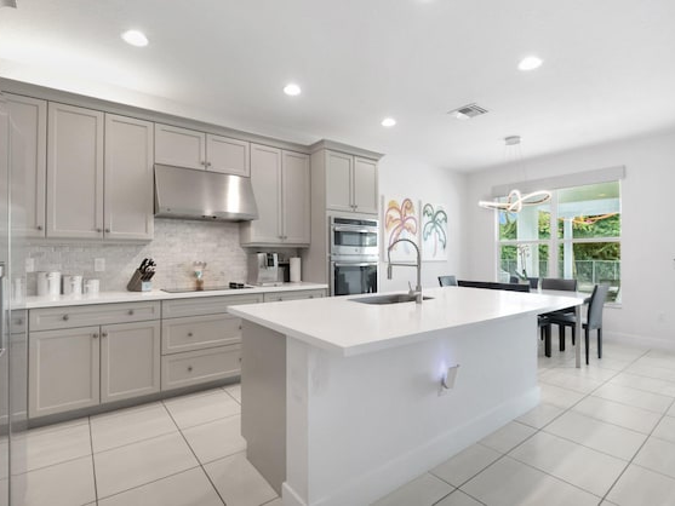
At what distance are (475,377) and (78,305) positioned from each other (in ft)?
9.11

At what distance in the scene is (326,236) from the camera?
3.99 meters

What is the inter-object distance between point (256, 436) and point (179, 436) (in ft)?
2.35

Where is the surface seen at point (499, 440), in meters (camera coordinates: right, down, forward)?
(1.03, 1.19, 2.35)

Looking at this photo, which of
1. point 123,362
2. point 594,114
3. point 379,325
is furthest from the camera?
point 594,114

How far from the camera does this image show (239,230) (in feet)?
13.1

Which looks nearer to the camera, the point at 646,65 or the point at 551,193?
the point at 646,65

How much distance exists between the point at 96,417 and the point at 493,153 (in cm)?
555

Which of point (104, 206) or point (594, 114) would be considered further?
point (594, 114)

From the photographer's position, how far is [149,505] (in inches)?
68.0

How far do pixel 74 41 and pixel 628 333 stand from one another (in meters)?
6.61

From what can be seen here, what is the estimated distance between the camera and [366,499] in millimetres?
1745

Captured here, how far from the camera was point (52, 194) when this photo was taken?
2751 mm

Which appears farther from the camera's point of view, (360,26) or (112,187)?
(112,187)

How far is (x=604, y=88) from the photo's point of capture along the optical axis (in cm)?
332

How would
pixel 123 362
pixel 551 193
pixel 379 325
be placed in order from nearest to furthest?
pixel 379 325 → pixel 123 362 → pixel 551 193

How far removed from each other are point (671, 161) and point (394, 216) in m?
3.37

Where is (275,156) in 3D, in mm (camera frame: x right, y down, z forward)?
(-676, -1048, 3960)

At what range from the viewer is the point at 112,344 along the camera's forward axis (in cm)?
271

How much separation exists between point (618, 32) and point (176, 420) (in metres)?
4.05

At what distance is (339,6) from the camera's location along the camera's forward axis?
87.4 inches

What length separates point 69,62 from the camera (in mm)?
2809

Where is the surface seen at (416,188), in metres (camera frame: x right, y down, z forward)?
(1.23, -1.02, 5.76)
